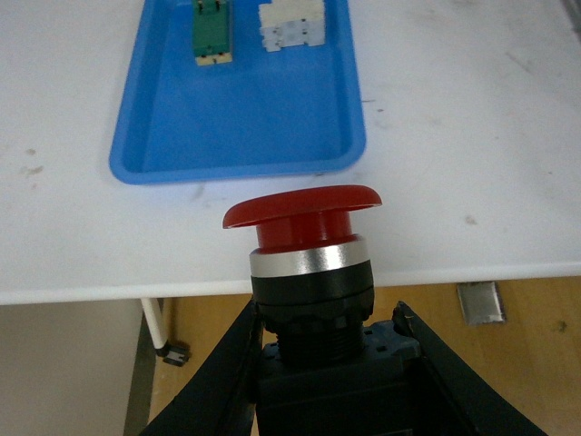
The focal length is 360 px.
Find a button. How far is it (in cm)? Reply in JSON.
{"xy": [304, 238], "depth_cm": 8.0}
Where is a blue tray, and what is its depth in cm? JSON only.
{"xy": [238, 109], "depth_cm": 42.2}
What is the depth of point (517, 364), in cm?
98.6
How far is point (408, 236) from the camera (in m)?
0.342
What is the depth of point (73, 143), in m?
0.429
